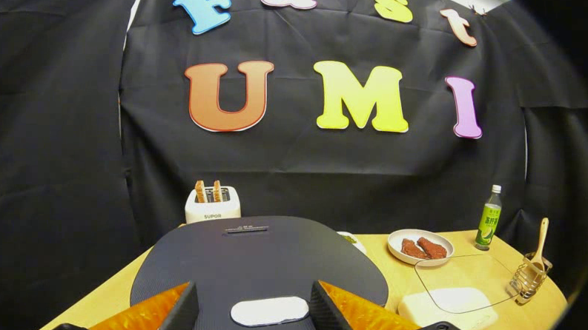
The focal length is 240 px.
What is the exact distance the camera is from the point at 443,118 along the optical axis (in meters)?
0.74

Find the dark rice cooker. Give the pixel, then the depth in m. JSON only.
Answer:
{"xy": [255, 264], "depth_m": 0.180}

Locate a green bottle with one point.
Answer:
(488, 217)

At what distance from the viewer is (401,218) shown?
76.9 cm

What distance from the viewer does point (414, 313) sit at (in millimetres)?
264

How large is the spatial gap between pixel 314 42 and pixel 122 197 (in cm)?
93.4

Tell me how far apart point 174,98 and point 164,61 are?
0.628ft

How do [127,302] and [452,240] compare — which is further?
[452,240]

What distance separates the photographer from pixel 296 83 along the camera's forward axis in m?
0.74

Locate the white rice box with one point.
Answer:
(446, 306)

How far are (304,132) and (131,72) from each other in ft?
2.32

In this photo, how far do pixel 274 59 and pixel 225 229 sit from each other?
0.69 metres

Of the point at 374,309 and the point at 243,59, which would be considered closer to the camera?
the point at 374,309

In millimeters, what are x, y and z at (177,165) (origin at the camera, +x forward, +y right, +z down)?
(727, -387, -7)

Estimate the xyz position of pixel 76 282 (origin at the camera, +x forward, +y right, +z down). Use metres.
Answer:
(0.433, -0.719, 0.421)

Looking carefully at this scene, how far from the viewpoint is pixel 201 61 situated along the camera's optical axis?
0.71 metres

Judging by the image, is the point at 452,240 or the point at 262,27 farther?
the point at 262,27

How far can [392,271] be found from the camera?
43.6 cm

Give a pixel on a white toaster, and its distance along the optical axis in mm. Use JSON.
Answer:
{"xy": [212, 204], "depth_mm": 467}

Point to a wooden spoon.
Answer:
(543, 233)

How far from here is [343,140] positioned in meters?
0.76

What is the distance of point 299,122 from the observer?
0.75 meters

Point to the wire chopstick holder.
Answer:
(526, 281)
